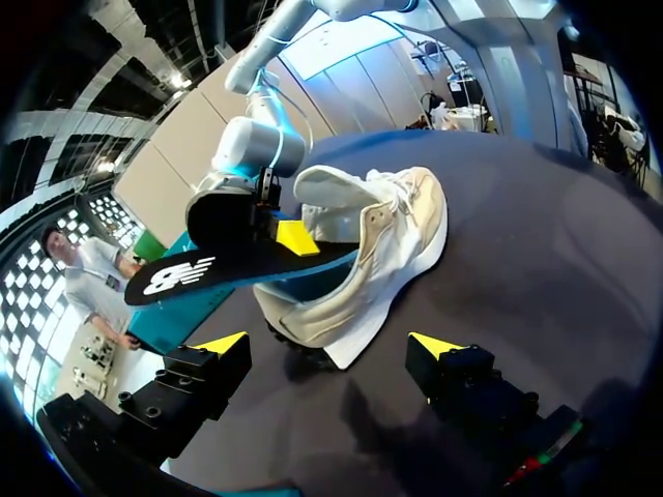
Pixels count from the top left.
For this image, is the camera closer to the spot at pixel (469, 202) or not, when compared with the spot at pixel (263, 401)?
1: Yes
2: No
2
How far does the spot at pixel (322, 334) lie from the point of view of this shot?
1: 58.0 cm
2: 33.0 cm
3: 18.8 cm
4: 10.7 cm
3
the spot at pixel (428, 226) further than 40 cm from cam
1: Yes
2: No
2
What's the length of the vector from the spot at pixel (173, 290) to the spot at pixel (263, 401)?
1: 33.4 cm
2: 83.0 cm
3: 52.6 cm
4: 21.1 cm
4
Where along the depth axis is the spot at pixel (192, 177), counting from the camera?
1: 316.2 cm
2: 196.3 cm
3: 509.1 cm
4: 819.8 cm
2
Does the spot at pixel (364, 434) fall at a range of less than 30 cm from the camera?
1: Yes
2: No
1
